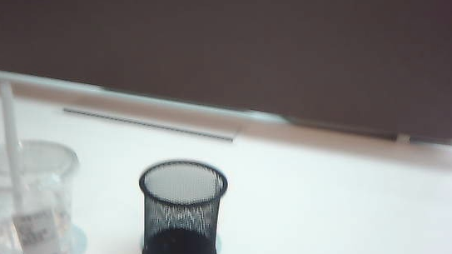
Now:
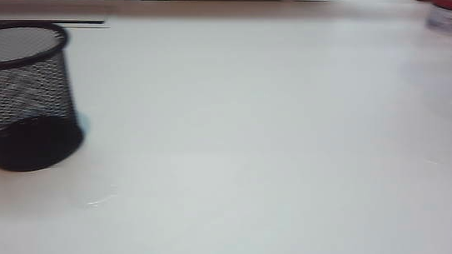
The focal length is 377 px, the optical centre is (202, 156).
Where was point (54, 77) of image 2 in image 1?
[213, 213]
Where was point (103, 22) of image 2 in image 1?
[232, 139]
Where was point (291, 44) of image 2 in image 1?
[403, 193]
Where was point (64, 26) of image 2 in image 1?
[200, 138]
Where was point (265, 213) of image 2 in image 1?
out of view
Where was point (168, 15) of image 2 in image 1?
[287, 141]
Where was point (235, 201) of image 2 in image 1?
out of view
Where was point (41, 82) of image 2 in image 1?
[203, 217]
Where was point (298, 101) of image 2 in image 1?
out of view
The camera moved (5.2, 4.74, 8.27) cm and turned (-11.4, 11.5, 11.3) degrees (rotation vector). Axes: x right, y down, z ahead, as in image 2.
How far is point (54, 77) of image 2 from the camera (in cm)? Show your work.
Same point in image 1: (213, 213)
Lens distortion: small
With the camera's turn undone = (213, 213) rotated by (11.4, -11.5, -11.3) degrees = (141, 142)
Disparity in x = 141 - 54 = 87 px
Pixels from centre = 141 - 202 = -61 px
Depth = (focal length * move right - pixels from centre * move ahead) / disparity = (377 * 5.2 - (-61) * 8.27) / 87 = (1960.4 - (-504.47)) / 87 = 2464.87 / 87 = 28.3 cm
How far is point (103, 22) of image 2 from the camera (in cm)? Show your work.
Same point in image 1: (232, 139)
Lens distortion: small
With the camera's turn undone = (232, 139) rotated by (11.4, -11.5, -11.3) degrees = (144, 64)
Disparity in y = 64 - 22 = 42 px
Pixels from centre = 64 - 156 = -92 px
Depth = (focal length * move down - pixels from centre * move ahead) / disparity = (377 * 4.74 - (-92) * 8.27) / 42 = (1786.98 - (-760.84)) / 42 = 2547.82 / 42 = 60.7 cm
